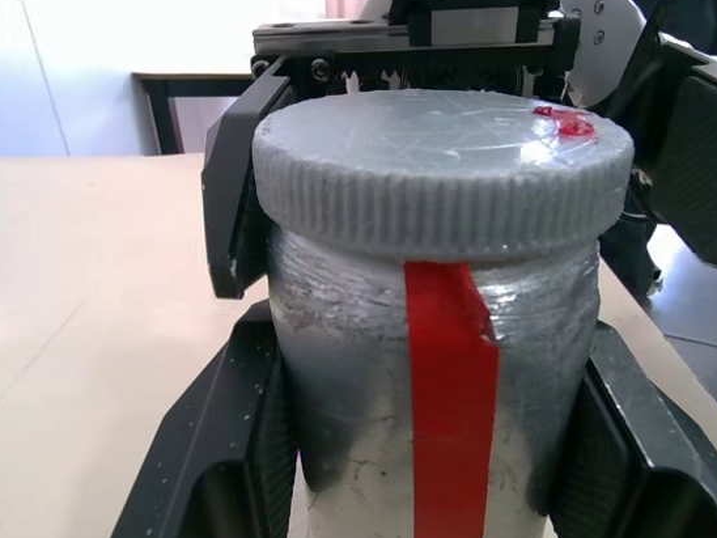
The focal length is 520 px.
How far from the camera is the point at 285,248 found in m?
0.065

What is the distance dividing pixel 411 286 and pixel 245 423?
0.026m

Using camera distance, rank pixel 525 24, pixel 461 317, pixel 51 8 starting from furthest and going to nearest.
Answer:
pixel 51 8 → pixel 525 24 → pixel 461 317

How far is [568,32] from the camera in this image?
11.2 centimetres

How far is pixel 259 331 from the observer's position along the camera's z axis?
0.246 feet

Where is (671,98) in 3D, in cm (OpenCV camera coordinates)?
(6.3, -3.4, 10.1)

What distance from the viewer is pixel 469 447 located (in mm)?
62

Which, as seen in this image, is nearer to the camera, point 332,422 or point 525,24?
point 332,422

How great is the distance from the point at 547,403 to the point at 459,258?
0.076 ft

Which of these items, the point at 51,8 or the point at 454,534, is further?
the point at 51,8

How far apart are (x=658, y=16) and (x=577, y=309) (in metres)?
0.083

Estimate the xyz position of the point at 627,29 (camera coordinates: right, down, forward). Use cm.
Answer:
(7.2, -6.4, 13.4)

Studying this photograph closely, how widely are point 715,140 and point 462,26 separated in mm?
56

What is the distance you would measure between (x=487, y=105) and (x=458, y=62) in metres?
0.045

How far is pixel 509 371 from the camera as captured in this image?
2.32 inches

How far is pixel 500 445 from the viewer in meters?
0.063

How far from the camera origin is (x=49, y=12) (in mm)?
843

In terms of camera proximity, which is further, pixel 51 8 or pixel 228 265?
pixel 51 8

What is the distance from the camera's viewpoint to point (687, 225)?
9.2 centimetres

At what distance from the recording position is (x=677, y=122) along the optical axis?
9.8 centimetres

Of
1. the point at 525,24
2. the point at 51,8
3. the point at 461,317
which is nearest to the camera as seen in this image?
the point at 461,317

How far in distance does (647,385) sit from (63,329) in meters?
0.367

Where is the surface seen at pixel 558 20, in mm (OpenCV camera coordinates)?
(44, -55, 111)
